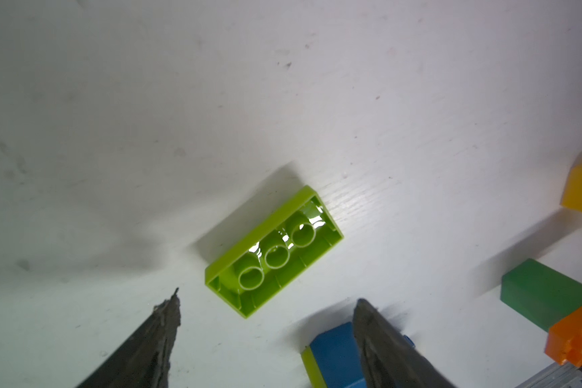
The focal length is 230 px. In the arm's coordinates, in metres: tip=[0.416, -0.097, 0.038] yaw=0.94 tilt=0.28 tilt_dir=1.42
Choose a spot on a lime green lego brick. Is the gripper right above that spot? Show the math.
Lime green lego brick: pixel (274, 252)
Where the gripper would land: (257, 277)
Offset right in the image ≈ 0.011 m
Offset up in the image ≈ 0.009 m
Image right, in the arm's axes = (cos(yaw), sin(yaw)) = (cos(0.94), sin(0.94)) = (0.590, 0.808)
Image up, in the arm's axes = (-sin(yaw), cos(yaw)) = (-0.808, 0.590)
Move = offset right × image right + offset up × image up = 0.011 × (0.590, 0.808) + 0.009 × (-0.808, 0.590) = (-0.001, 0.014) m
Goal = tip + move = (0.416, -0.097) + (-0.001, 0.014) = (0.415, -0.083) m
Distance to move = √((-0.001)² + 0.014²) = 0.014 m
Lined up (within 0.02 m)? 0.014 < 0.02, so yes
